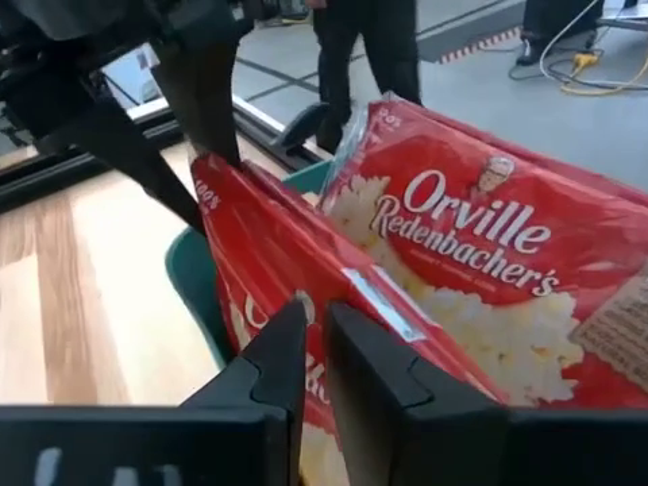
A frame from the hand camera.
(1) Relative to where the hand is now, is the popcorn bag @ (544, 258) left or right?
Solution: right
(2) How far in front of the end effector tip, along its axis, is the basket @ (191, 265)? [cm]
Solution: 9.7
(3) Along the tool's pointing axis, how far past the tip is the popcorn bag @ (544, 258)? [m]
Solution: 0.038
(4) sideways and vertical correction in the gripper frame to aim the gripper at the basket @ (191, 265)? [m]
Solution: left 0.052 / down 0.027
